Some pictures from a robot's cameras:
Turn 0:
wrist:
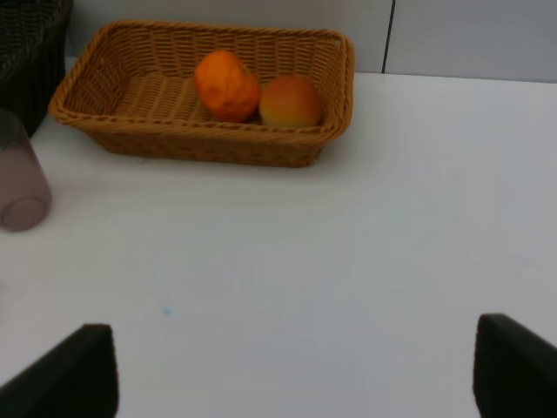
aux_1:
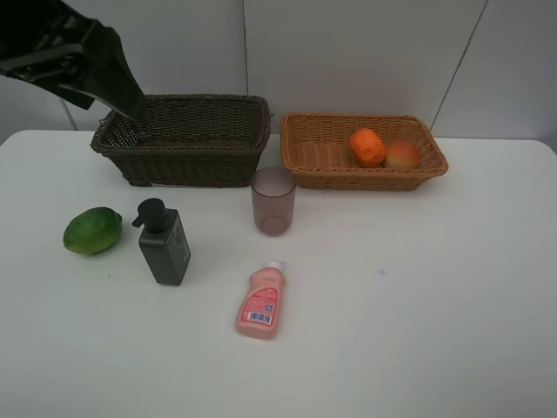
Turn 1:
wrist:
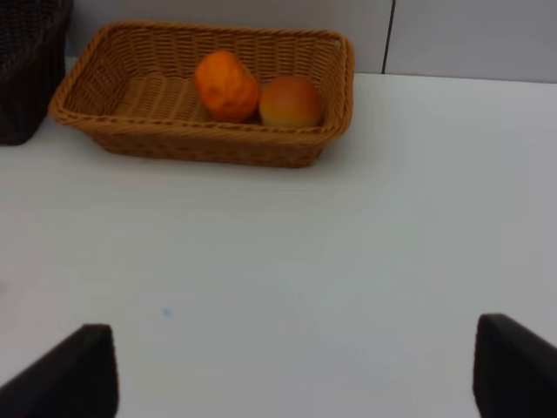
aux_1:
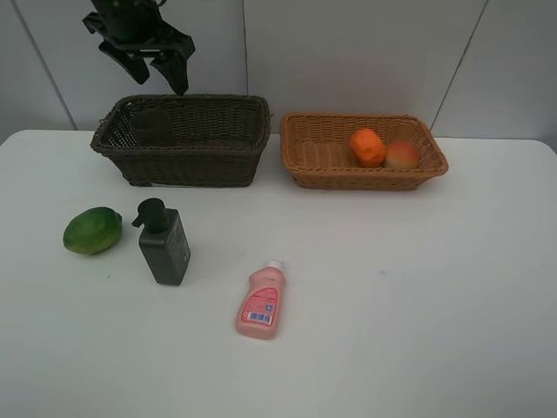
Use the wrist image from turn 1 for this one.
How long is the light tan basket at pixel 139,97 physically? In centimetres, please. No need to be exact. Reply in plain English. close to 27 centimetres
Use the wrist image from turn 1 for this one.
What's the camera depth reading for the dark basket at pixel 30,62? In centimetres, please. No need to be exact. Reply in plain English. It's 50 centimetres away.
